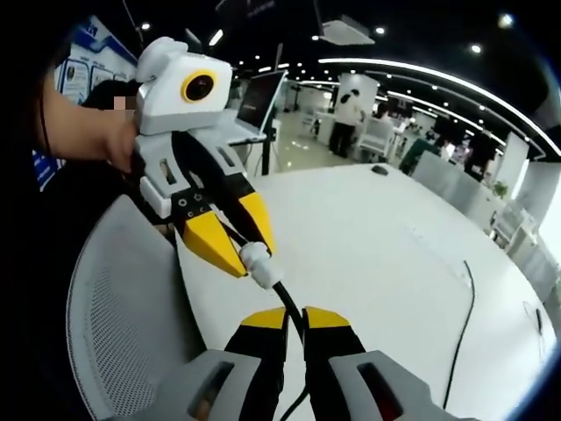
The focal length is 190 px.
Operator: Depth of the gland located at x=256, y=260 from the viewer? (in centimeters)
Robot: 11.5 centimeters
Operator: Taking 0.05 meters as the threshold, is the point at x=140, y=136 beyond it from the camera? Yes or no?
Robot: yes
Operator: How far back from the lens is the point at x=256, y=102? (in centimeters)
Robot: 59.5 centimeters
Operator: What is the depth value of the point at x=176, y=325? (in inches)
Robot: 8.7 inches
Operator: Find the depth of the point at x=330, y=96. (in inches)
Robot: 180.5 inches
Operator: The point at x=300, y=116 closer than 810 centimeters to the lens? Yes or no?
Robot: yes
